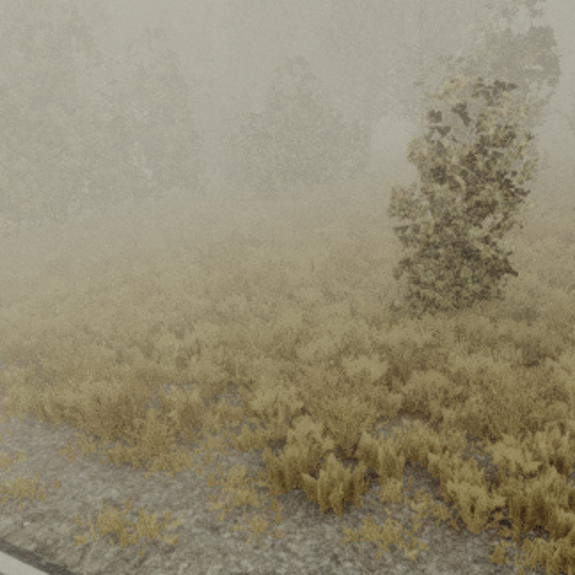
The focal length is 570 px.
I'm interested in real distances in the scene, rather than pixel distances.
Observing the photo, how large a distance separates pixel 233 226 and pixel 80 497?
38.1 feet

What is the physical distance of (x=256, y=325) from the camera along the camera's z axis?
8691 millimetres

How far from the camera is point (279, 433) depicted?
18.8ft

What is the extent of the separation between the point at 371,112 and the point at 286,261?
63.6ft

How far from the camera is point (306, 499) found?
15.5 feet

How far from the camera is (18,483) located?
4880mm

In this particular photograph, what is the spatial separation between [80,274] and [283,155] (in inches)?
398

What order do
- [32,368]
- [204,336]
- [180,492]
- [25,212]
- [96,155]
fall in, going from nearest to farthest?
[180,492] < [32,368] < [204,336] < [25,212] < [96,155]

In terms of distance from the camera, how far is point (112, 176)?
862 inches

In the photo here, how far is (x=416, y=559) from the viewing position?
3997mm

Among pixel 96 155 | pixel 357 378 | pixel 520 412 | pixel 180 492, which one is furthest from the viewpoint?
pixel 96 155

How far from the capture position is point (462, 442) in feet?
17.8

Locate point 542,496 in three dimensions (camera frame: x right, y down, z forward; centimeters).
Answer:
(187, 157, 426)

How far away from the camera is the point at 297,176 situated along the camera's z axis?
22988mm

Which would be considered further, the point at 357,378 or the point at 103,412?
the point at 357,378

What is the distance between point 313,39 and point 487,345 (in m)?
21.9

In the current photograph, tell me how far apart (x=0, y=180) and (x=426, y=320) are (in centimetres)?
1369

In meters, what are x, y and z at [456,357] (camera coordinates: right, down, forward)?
(1.82, 0.81, 6.42)

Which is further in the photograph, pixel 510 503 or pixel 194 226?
pixel 194 226

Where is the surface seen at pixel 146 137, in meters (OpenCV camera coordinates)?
(-5.62, -5.68, 22.90)

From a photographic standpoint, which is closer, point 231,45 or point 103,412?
point 103,412

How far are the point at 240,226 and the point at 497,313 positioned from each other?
991cm

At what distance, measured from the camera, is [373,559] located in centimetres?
401
